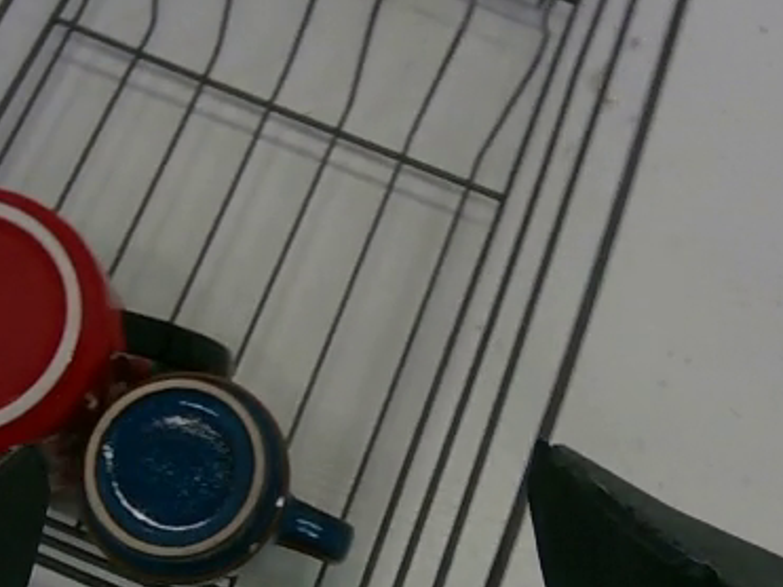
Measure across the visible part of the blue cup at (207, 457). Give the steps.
Physical size ≈ 5.6 cm
Edges: (196, 377), (225, 573)
Size in the image = √((225 - 196)² + (573 - 377)²) = 198 px
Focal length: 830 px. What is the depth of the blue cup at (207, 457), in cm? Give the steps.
Distance = focal length · physical size / size in the image = 830 · 5.6 / 198 = 23.5 cm
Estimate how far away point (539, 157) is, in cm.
37.9
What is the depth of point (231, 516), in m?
0.225
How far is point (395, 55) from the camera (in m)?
0.385
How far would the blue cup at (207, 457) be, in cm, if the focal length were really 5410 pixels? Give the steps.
Distance = focal length · physical size / size in the image = 5410 · 5.6 / 198 = 153.0 cm
